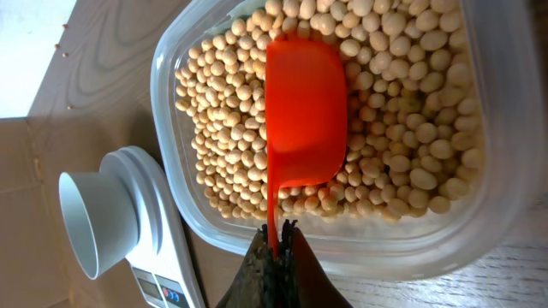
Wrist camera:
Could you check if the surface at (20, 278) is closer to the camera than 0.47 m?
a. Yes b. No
b. No
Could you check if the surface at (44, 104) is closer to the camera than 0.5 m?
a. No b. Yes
a. No
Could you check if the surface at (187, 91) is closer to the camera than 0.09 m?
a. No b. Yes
a. No
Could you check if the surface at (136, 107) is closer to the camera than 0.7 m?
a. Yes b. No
a. Yes
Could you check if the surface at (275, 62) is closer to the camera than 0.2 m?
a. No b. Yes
b. Yes
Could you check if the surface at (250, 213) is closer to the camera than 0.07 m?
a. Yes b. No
b. No
